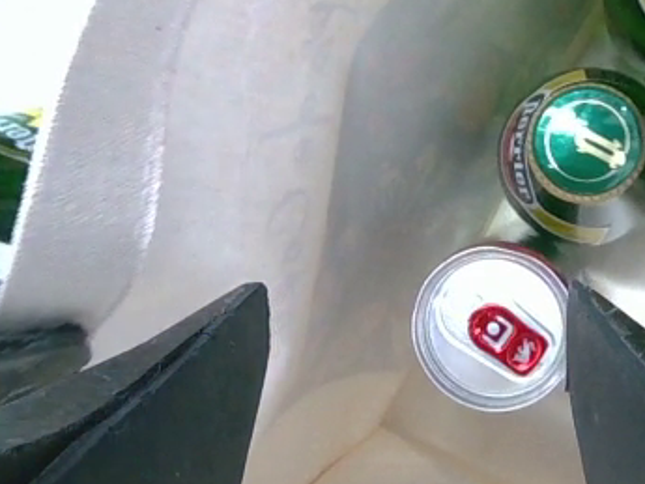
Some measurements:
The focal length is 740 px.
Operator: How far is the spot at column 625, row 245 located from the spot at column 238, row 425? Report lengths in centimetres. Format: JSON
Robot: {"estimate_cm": 25.0}
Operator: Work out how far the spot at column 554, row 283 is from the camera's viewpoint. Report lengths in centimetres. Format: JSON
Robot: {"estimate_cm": 21.7}
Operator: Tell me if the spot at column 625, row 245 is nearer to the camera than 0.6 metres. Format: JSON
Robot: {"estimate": true}
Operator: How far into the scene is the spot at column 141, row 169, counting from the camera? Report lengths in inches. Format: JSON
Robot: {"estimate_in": 5.9}
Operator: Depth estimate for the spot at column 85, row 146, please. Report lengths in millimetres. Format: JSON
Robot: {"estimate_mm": 140}
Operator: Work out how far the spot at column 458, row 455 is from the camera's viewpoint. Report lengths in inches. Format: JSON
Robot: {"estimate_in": 14.2}
